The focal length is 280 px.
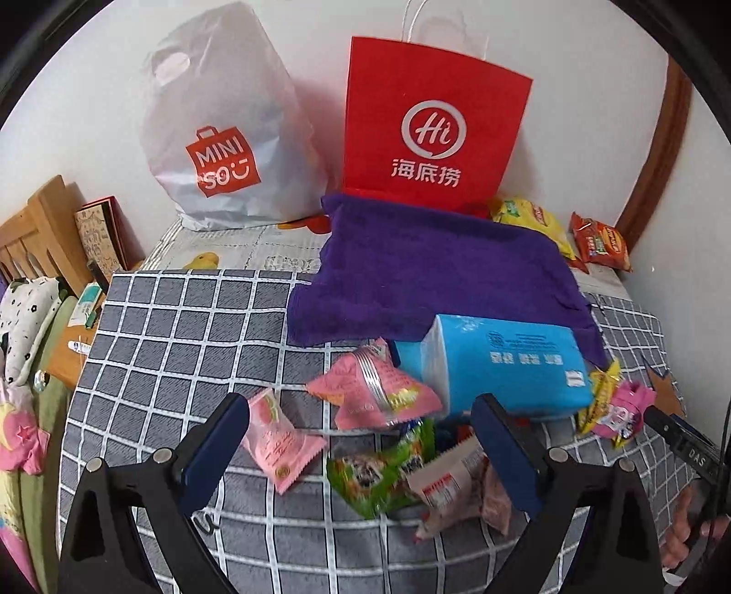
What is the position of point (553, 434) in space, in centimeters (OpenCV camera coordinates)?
(19.5, 11.8, 21.6)

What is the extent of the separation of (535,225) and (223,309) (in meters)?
0.489

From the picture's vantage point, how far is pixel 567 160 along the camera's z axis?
0.381 m

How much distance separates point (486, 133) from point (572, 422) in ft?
1.198

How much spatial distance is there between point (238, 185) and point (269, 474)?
1.085 ft

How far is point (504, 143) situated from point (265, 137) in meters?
0.307

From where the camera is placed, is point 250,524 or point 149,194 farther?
point 149,194

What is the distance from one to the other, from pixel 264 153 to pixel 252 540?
0.387m

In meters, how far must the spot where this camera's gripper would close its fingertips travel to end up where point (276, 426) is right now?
0.100

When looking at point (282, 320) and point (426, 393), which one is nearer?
point (426, 393)

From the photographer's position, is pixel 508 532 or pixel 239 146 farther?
pixel 239 146

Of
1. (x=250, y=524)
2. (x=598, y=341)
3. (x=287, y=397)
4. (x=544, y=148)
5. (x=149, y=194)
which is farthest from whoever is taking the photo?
(x=149, y=194)

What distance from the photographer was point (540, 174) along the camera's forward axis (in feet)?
1.370

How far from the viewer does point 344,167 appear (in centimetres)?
34.8

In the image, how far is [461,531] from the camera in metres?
0.162

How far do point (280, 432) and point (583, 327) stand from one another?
0.353m

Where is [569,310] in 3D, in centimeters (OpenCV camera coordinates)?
(28.1, -1.0, 30.3)

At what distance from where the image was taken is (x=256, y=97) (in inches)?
8.76

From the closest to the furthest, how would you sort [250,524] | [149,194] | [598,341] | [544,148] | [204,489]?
[204,489], [250,524], [598,341], [544,148], [149,194]

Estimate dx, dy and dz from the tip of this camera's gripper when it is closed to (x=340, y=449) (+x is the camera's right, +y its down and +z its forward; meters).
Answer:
(-0.015, 0.070, 0.075)

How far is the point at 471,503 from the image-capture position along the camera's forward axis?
0.499 feet

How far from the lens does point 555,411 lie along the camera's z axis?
18.5cm

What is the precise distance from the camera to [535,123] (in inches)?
13.43

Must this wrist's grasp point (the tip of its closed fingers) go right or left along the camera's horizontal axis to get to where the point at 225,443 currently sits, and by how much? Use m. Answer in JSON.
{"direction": "left", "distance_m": 0.047}

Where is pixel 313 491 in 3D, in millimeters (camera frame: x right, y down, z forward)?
(-35, 132, 181)

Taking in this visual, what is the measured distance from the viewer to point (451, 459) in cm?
16.6

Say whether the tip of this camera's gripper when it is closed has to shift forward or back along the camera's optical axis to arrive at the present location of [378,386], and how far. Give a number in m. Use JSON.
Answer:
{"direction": "forward", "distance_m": 0.051}
